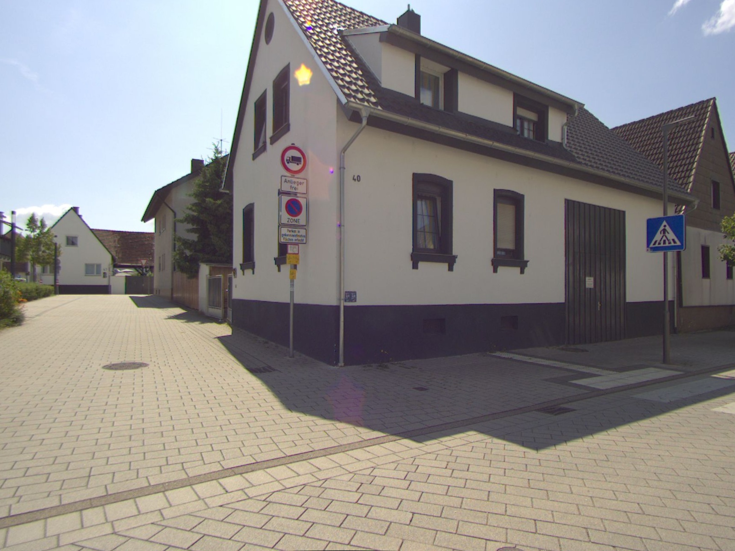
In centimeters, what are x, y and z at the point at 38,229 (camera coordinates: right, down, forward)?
(-2623, -352, 3483)

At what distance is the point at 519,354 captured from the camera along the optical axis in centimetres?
1046

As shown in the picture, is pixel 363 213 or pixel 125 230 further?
pixel 125 230

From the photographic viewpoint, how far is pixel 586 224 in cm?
1391

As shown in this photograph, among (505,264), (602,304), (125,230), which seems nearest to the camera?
(505,264)

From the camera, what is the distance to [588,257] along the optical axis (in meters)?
13.8

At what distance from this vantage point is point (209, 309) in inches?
696

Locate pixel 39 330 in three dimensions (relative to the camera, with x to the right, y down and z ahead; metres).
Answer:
(-9.29, 1.49, 12.36)

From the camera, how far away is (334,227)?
28.0 feet

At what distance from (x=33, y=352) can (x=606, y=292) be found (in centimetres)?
1518

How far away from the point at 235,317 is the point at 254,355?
17.2 ft

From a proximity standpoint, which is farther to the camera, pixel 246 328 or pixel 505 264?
pixel 246 328

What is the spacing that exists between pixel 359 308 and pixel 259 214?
194 inches

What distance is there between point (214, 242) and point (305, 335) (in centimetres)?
1131

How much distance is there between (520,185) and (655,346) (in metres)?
5.67

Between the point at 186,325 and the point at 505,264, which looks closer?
the point at 505,264

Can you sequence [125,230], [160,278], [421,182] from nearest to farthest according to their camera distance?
[421,182]
[160,278]
[125,230]

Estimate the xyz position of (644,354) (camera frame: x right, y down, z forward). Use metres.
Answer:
(6.42, 1.76, 10.82)

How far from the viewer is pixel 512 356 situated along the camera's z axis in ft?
33.4

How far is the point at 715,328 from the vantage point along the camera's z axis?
18355mm

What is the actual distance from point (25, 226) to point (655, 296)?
40.9m

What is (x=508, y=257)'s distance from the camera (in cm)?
1180

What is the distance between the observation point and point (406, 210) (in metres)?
9.53
